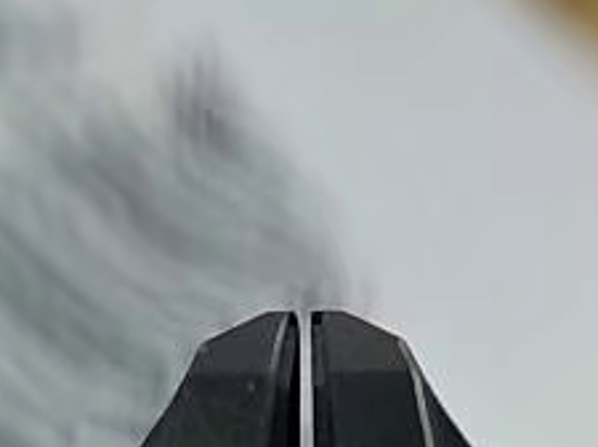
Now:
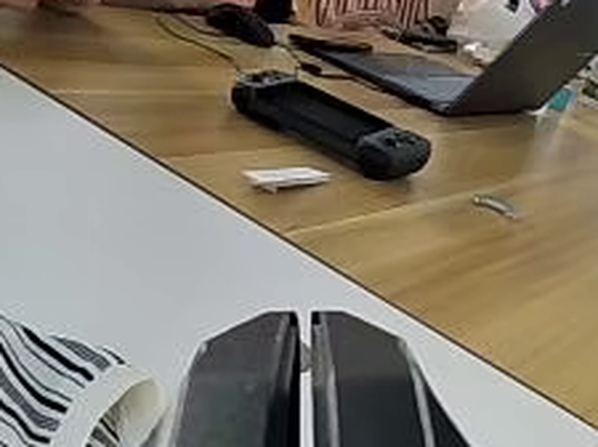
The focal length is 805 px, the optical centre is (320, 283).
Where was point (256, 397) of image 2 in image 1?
on the gripper
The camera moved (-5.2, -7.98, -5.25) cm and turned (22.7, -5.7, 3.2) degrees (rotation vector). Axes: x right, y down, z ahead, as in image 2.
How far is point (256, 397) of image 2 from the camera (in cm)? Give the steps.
Match in image 1: it moves with the camera, so can't triangulate
Estimated depth: about 7.5 cm
